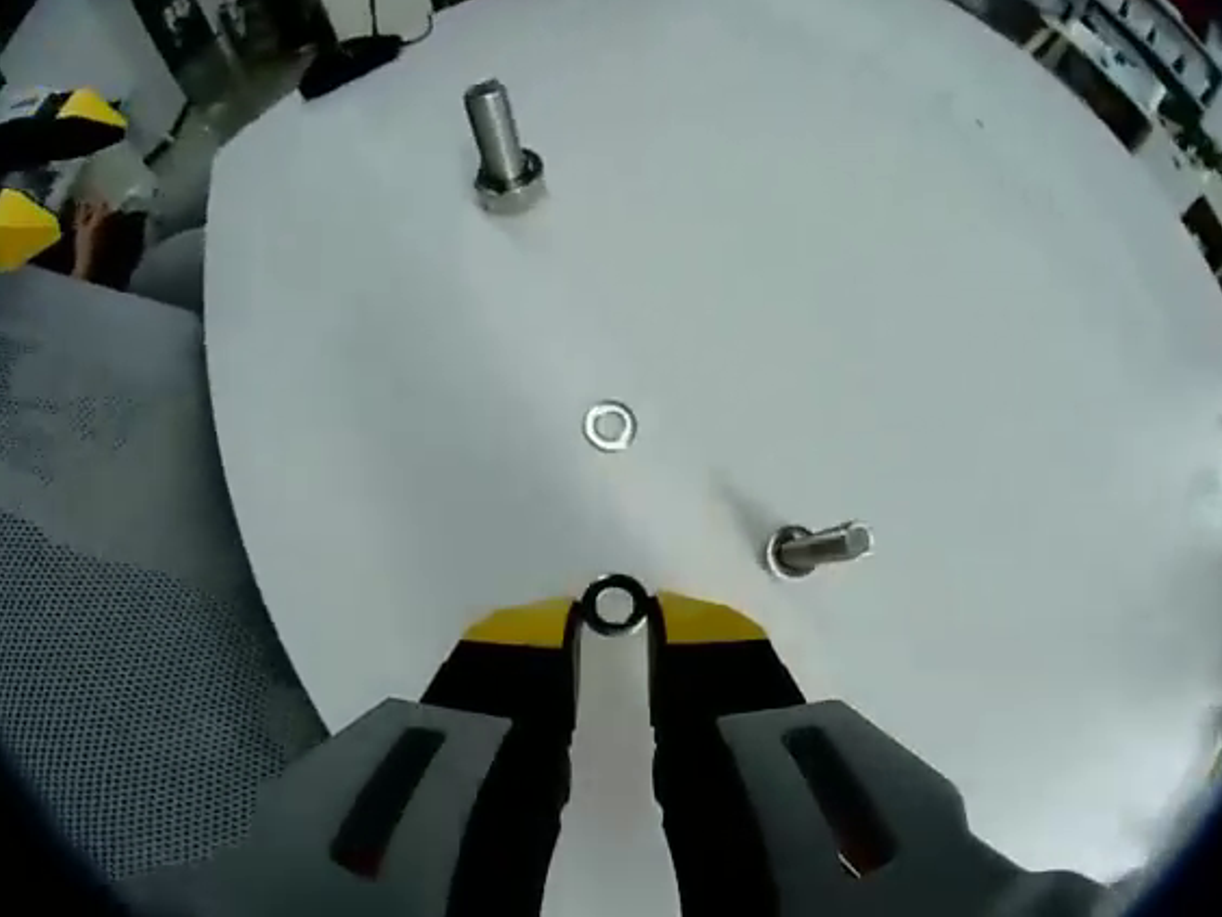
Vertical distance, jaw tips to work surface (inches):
0.8
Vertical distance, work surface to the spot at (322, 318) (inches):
0.0
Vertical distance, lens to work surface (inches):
6.3
